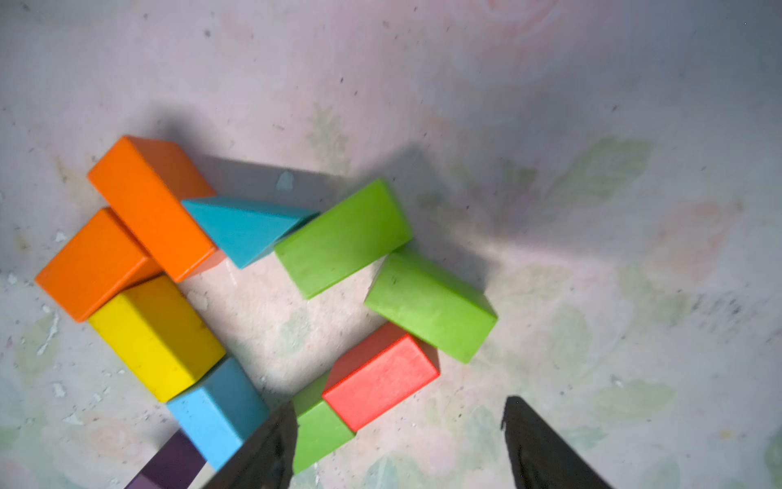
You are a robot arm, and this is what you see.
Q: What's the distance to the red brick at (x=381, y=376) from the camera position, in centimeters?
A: 14.6 centimeters
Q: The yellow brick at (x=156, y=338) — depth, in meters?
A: 0.148 meters
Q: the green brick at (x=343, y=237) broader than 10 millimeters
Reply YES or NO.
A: YES
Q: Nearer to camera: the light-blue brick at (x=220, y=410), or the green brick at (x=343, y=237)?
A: The green brick
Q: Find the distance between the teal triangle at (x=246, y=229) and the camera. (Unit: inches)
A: 5.1 inches
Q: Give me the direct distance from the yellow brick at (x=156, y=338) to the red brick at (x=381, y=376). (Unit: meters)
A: 0.123 meters
